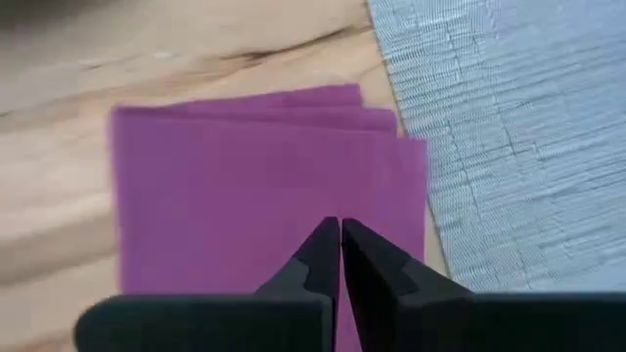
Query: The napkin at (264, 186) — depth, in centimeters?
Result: Around 13.9 cm.
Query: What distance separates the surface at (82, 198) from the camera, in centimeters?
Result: 13.5 cm or so.
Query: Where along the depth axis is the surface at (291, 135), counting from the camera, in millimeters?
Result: It's roughly 140 mm from the lens.
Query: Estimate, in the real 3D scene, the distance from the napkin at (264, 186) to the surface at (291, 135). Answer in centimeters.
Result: My estimate is 2.5 cm.
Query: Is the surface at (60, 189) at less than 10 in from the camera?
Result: yep
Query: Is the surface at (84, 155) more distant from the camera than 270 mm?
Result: nope
